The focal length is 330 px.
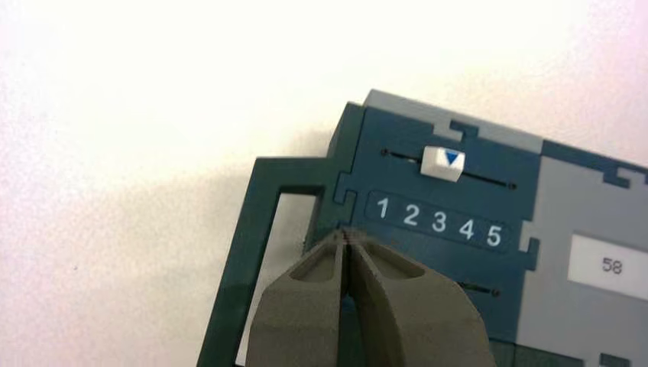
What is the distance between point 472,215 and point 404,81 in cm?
14.5

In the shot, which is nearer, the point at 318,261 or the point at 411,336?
the point at 411,336

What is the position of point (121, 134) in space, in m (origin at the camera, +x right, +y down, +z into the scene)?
(-0.150, -0.039, 0.244)

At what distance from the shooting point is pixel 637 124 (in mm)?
288

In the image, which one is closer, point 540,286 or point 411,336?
point 411,336

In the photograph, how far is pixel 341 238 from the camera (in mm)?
122

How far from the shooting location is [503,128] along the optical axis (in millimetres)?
179

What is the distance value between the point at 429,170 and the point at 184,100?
0.625 ft

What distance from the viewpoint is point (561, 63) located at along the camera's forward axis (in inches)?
11.38

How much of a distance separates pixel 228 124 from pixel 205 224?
0.077 meters

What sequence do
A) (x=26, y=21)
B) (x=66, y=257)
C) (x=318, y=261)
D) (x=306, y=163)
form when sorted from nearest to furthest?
1. (x=318, y=261)
2. (x=306, y=163)
3. (x=66, y=257)
4. (x=26, y=21)

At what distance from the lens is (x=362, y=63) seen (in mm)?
270

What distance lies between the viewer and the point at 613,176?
0.181 metres

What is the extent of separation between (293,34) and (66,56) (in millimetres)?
173

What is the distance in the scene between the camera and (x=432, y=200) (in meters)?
0.168

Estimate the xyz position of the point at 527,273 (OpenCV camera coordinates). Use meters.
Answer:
(0.105, 0.045, 0.168)

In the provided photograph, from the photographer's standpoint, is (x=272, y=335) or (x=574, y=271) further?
(x=574, y=271)

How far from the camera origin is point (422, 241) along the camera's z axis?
164mm

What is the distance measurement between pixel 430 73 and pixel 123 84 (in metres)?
0.243

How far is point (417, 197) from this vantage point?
0.167 meters

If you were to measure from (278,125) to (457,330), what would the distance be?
21.1 centimetres

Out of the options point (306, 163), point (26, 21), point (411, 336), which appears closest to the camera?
point (411, 336)

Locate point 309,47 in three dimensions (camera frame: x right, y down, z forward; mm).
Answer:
(-11, -113, 268)
